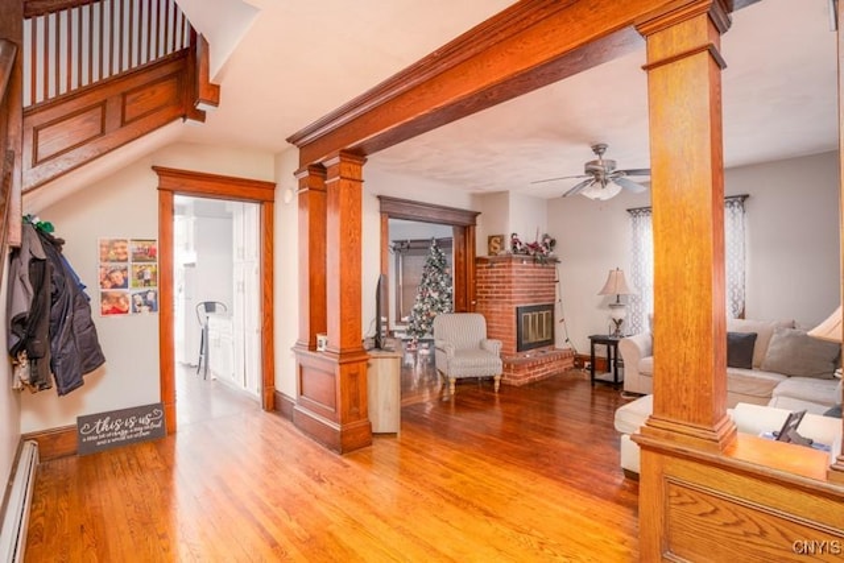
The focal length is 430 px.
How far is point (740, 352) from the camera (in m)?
4.17
